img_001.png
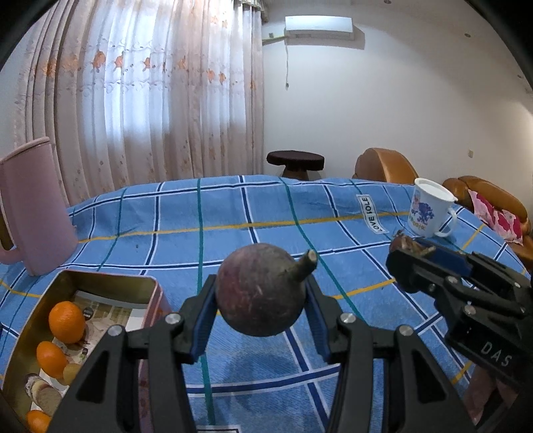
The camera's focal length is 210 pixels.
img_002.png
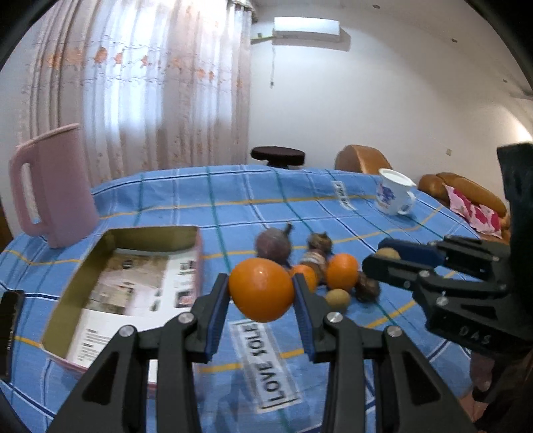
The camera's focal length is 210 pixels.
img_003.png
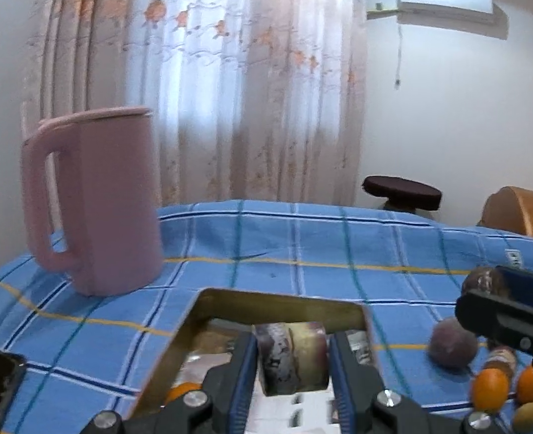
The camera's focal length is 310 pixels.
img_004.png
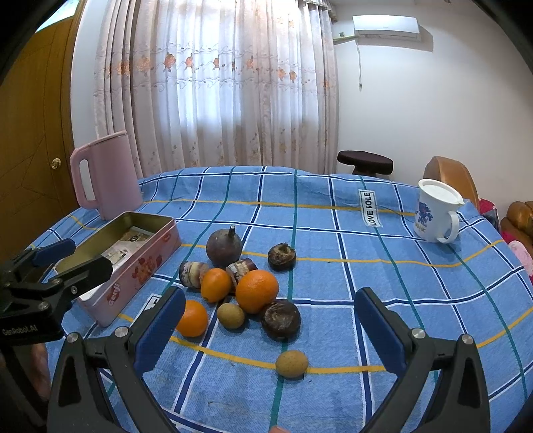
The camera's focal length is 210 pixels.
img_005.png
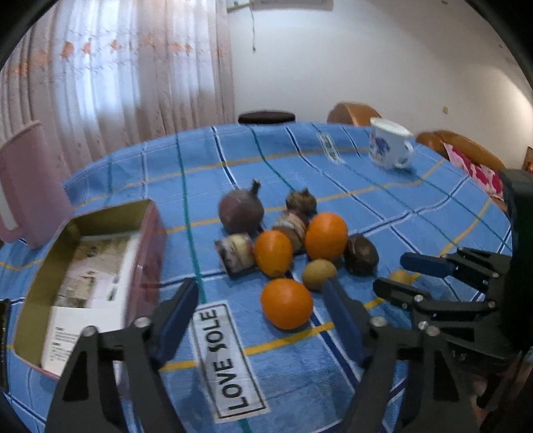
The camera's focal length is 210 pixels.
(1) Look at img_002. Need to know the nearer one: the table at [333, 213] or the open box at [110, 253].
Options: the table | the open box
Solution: the open box
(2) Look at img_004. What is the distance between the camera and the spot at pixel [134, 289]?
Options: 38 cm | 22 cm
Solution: 22 cm
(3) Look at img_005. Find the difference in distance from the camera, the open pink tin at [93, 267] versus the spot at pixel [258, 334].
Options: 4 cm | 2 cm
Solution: 4 cm
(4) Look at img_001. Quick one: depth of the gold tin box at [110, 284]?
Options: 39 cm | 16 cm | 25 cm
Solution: 16 cm
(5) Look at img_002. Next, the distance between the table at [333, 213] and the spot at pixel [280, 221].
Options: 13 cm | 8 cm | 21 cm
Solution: 13 cm
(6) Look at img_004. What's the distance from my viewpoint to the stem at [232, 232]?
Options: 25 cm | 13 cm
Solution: 25 cm
